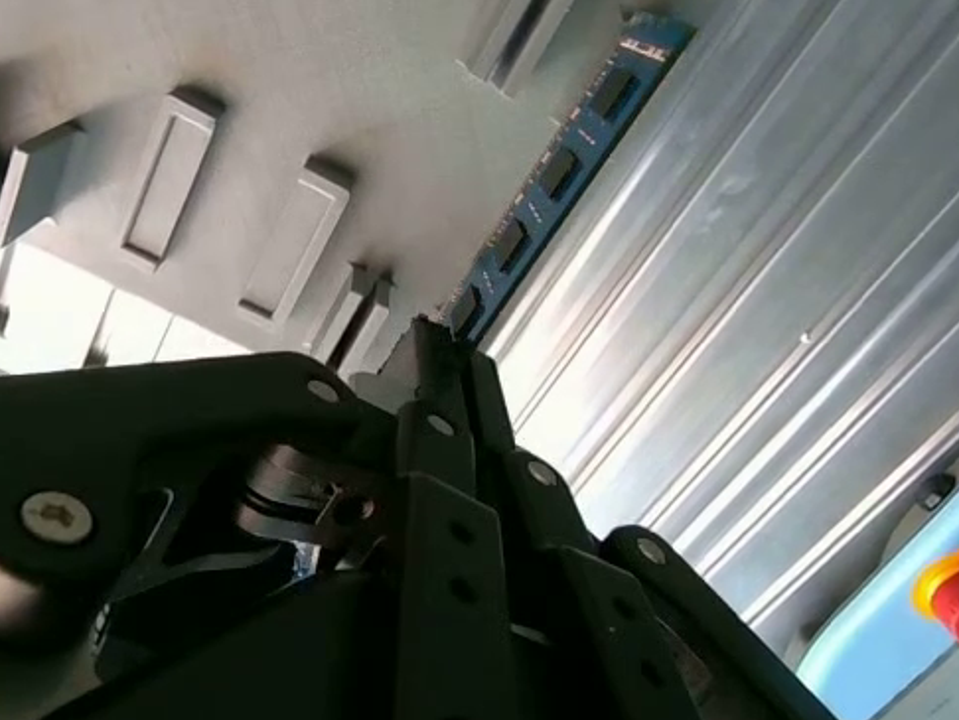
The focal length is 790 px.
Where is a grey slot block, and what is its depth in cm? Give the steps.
Position in the image: (531, 14)
Opposite edges: (500, 10), (550, 42)
Size in pixels = sqrt((550 - 500)^2 + (42 - 10)^2) = 59 px
True size: about 1.7 cm
Depth = focal length * true size / size in pixels = 790 * 1.7 / 59 = 22.8 cm
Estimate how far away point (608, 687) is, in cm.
8.2
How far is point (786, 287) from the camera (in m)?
0.29
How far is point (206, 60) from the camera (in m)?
0.24
